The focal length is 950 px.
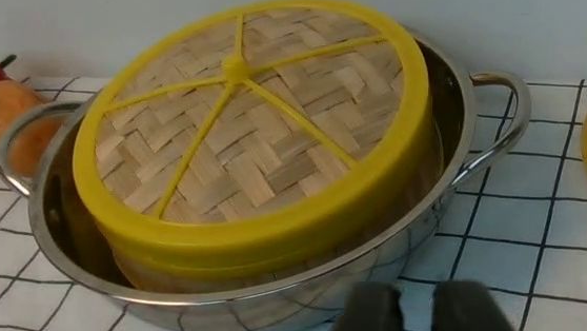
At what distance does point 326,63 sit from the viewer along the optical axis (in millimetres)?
587

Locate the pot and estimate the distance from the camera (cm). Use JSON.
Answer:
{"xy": [278, 303], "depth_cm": 51.0}

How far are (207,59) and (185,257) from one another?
14.6 cm

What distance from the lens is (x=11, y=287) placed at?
0.671 m

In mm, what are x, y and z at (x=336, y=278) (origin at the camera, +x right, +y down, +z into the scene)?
(23, 59, 506)

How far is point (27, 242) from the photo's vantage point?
2.312ft

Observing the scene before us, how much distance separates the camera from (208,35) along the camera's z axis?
64.6cm

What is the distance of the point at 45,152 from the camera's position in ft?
2.125

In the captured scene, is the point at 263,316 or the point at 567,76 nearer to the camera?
the point at 263,316

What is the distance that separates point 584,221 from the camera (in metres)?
0.573

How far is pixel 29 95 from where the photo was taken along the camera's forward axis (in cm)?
75.8

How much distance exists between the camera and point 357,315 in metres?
0.106

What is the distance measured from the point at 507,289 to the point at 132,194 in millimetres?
224

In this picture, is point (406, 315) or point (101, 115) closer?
point (406, 315)

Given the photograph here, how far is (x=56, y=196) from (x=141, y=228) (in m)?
0.104

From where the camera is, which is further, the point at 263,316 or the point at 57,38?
the point at 57,38

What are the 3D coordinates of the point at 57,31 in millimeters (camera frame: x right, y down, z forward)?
(-201, -116, 836)

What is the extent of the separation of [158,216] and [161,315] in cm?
5.4
